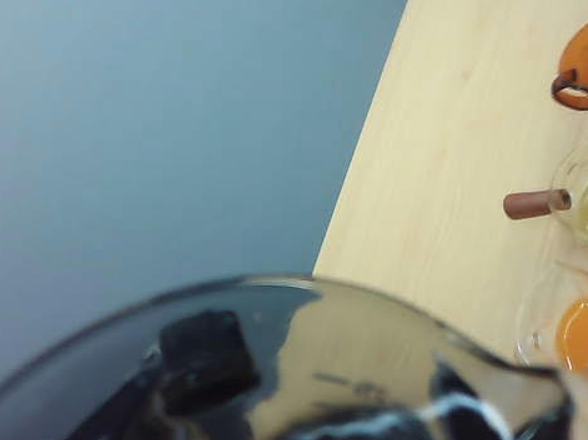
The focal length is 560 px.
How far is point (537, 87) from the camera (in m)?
0.50
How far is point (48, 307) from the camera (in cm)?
142.0
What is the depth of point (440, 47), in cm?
67.8
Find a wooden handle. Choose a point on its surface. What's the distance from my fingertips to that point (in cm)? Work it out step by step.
Where the fingertips would meet: at (297, 377), depth ~ 9.5 cm
Wooden handle: at (529, 205), depth ~ 37.7 cm
Ahead = object depth - fingertip depth = 37.7 - 9.5 = 28.2 cm
Right of the fingertips ~ 12.7 cm
Down from the fingertips ~ -0.2 cm
Total distance = sqrt(ahead**2 + right**2 + down**2) = sqrt(28.2**2 + 12.7**2 + (-0.2)**2) = 30.9 cm
